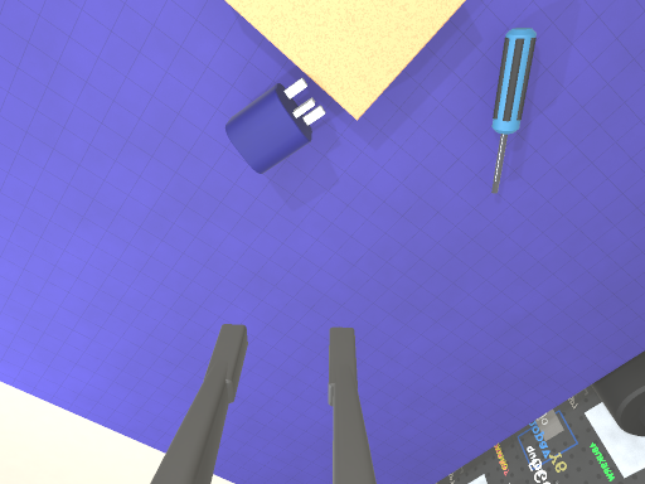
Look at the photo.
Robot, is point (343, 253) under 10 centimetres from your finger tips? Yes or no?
No

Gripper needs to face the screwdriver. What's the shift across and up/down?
Right: 13.0 centimetres, up: 2.1 centimetres

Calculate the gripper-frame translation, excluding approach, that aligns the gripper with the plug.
Left: 2.8 centimetres, up: 0.2 centimetres

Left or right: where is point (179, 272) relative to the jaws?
Left

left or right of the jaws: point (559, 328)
Right

